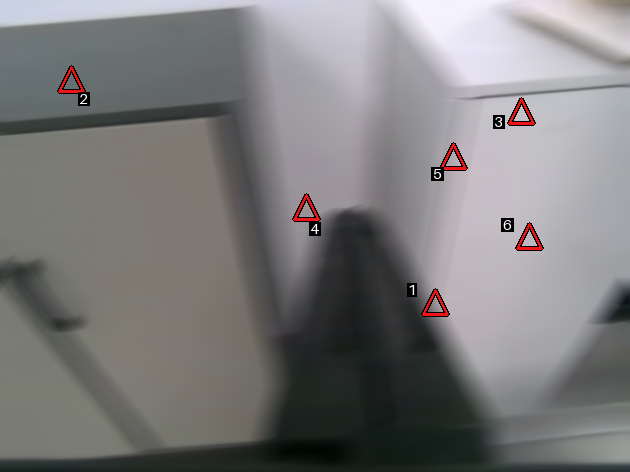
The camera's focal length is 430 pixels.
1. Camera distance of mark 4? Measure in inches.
about 29.3in
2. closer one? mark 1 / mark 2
mark 2
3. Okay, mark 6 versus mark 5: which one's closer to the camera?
mark 5
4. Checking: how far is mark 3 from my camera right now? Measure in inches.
about 13.2in
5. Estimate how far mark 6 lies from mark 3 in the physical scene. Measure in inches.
about 6.0in
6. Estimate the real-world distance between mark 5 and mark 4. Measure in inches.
about 16.0in
